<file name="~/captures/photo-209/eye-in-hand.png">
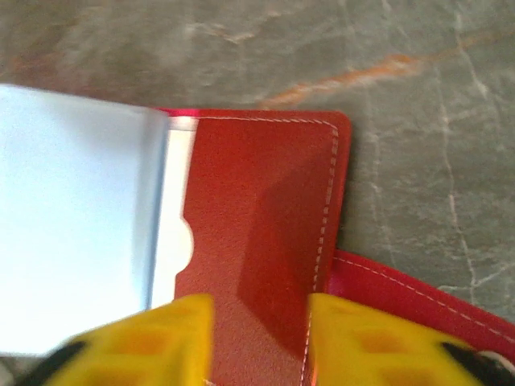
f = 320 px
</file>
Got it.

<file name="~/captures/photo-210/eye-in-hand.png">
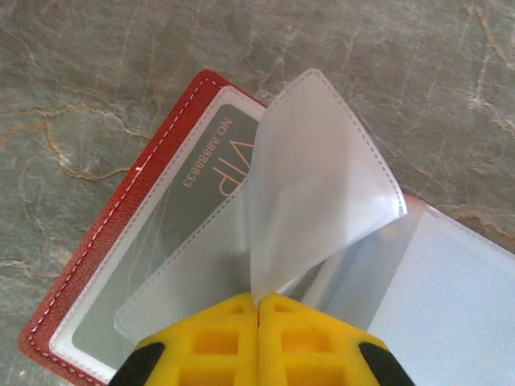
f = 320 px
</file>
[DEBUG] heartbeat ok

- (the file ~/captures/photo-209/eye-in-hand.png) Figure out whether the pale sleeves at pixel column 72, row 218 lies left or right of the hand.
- Left
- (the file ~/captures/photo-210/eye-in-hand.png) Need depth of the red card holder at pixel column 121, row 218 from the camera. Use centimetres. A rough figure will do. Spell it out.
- Ten centimetres
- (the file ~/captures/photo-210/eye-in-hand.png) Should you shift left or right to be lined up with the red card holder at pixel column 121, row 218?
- Left
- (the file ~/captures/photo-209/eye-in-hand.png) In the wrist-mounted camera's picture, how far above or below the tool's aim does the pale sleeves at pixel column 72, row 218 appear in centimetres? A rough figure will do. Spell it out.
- One centimetre up
